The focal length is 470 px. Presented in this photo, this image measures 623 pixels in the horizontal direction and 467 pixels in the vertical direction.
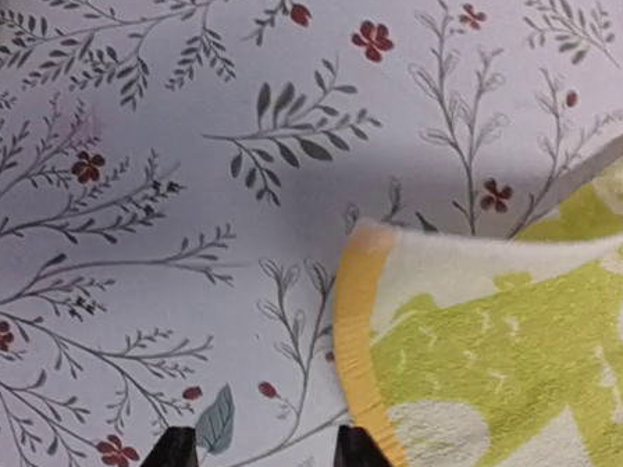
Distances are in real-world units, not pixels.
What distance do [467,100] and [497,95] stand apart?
0.014m

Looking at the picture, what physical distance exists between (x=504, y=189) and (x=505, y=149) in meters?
0.016

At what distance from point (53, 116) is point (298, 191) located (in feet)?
0.363

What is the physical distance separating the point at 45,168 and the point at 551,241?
0.690 ft

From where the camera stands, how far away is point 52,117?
17.8 centimetres

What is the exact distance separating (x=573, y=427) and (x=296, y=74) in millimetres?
194

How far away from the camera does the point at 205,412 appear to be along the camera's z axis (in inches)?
7.19

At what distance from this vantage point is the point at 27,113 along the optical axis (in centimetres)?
17.8

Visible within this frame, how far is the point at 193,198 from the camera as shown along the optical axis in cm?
18.0

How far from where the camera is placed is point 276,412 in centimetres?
18.3

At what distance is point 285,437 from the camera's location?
183 millimetres

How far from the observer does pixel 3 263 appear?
0.590 feet

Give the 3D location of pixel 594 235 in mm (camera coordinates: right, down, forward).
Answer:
(116, 2, 171)

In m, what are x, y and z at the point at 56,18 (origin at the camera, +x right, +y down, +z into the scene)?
(-0.114, -0.097, 0.176)

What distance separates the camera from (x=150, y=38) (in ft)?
0.582

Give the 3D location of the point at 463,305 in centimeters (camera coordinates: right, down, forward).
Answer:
(5.8, 2.7, 17.3)

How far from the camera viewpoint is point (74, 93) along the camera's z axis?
7.00 inches

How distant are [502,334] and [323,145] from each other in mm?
103
